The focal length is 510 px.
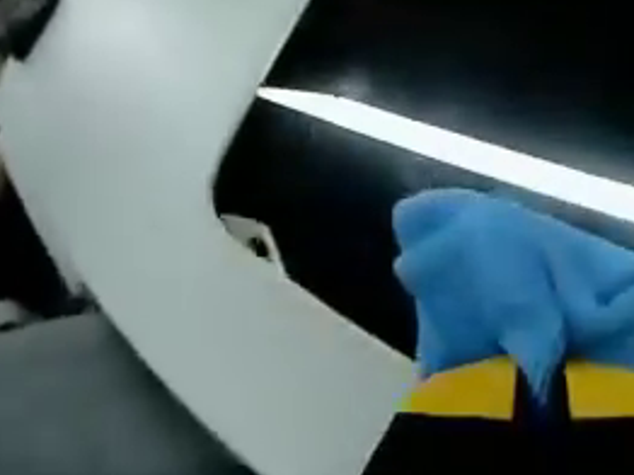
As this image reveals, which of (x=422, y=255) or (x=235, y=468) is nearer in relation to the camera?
(x=422, y=255)

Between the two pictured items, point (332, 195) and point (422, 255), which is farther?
point (332, 195)

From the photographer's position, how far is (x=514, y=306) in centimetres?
10.3

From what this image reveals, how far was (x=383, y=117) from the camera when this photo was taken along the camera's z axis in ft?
0.56

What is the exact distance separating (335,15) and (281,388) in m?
0.15

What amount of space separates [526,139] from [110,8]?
1.157 ft

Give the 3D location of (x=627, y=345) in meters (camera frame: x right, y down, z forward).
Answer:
(0.064, 0.026, 0.094)

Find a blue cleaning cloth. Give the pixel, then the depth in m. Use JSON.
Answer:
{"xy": [523, 279], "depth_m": 0.105}

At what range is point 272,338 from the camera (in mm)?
190

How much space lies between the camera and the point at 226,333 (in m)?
0.21

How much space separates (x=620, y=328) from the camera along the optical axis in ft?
0.31

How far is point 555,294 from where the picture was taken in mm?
102

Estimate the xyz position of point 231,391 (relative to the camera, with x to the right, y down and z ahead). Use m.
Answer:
(-0.038, 0.062, 0.201)

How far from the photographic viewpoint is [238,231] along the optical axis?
0.20 meters

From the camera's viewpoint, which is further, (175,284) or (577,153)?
(175,284)

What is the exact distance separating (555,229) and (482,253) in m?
0.02

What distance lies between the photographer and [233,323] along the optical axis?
0.20m

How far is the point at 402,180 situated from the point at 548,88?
5.4 cm
